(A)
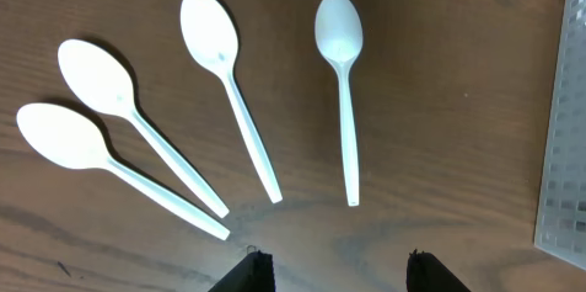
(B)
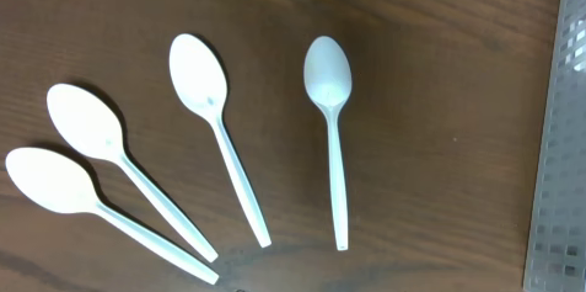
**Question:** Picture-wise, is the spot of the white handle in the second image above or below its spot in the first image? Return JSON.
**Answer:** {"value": "below"}

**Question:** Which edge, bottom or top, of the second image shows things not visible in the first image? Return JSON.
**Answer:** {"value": "top"}

